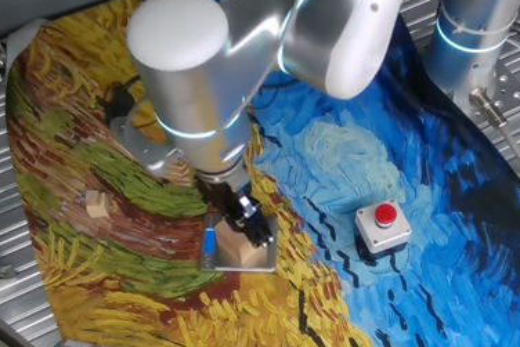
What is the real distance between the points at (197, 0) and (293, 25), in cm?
10.7
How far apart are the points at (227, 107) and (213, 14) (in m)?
0.118
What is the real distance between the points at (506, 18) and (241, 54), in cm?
57.0
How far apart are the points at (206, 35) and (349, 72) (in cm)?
14.3
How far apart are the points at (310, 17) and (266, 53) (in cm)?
5.8
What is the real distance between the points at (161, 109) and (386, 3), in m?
0.252
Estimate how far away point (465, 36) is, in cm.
105.6
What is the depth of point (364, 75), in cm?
64.6
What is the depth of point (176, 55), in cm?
57.3
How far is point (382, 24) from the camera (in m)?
0.625
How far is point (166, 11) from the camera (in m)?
0.560
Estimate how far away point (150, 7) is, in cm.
56.3
